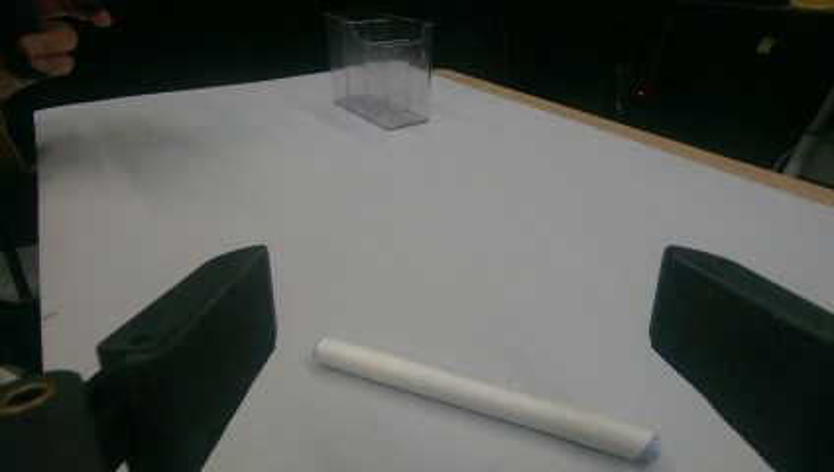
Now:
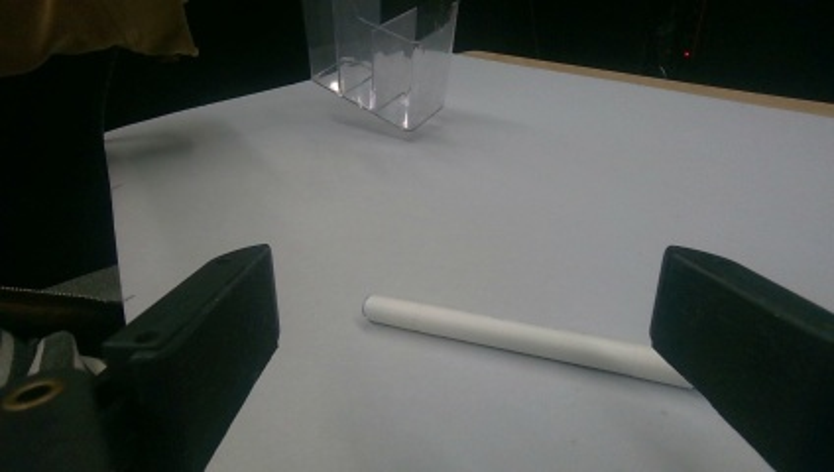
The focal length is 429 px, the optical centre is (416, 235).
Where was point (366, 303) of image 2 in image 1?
[318, 346]
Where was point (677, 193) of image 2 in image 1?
[630, 247]
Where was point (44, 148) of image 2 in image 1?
out of view
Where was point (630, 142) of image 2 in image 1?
[589, 188]
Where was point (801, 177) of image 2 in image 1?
[739, 242]
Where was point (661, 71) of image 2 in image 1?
[618, 109]
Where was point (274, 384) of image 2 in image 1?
hidden
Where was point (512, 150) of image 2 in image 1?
[476, 183]
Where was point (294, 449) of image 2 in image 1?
out of view
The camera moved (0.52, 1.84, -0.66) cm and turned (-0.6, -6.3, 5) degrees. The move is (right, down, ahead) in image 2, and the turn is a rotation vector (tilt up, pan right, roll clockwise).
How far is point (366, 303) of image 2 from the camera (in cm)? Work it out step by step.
In image 1: (318, 346)
Lens distortion: small
With the camera's turn undone = (318, 346) rotated by (0.6, 6.3, -5) degrees = (376, 345)
Disparity in y = 345 - 303 = 42 px
Pixels from centre = 345 - 235 = 110 px
Depth = (focal length × move down - pixels from centre × move ahead) / disparity = (429 × 1.84 - 110 × (-0.66)) / 42 = (789.36 - (-72.6)) / 42 = 861.96 / 42 = 20.5 cm
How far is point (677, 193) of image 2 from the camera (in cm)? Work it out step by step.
In image 1: (630, 247)
Lens distortion: small
With the camera's turn undone = (630, 247) rotated by (0.6, 6.3, -5) degrees = (693, 221)
Disparity in y = 221 - 193 = 28 px
Pixels from centre = 221 - 235 = -14 px
Depth = (focal length × move down - pixels from centre × move ahead) / disparity = (429 × 1.84 - (-14) × (-0.66)) / 28 = (789.36 - 9.24) / 28 = 780.12 / 28 = 27.9 cm
